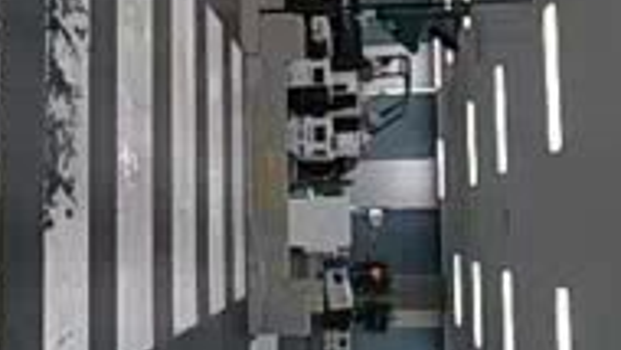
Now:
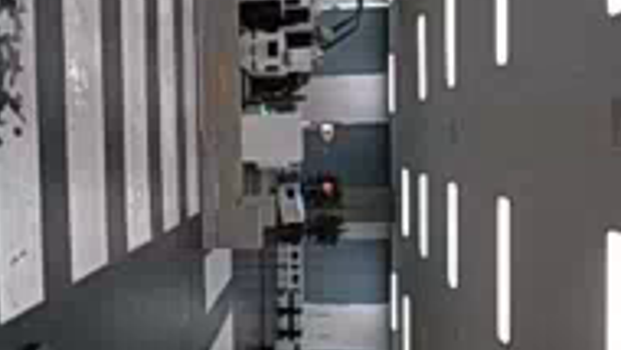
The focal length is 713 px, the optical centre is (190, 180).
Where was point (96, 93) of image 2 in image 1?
[146, 175]
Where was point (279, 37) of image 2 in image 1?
[327, 122]
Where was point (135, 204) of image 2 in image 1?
[182, 286]
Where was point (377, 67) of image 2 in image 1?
[426, 152]
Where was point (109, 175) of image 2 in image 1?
[157, 256]
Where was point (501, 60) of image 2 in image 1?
[555, 146]
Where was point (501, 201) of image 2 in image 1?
[560, 291]
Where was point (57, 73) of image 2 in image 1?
[109, 156]
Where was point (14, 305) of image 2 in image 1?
out of view
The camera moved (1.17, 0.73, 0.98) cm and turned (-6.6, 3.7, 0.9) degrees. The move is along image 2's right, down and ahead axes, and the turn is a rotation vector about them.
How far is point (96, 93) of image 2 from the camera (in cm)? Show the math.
In image 1: (146, 175)
Lens distortion: small
With the camera's turn undone = (146, 175) rotated by (6.6, -3.7, -0.9) degrees = (98, 93)
Shift in x = 98 - 96 = 2 px, too small to triangulate
Depth by eye ≈ 357.9 cm
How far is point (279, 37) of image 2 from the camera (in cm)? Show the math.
In image 1: (327, 122)
Lens distortion: small
With the camera's turn undone = (327, 122) rotated by (6.6, -3.7, -0.9) degrees = (280, 37)
Shift in x = 280 - 279 = 1 px, too small to triangulate
Depth by eye ≈ 912.6 cm
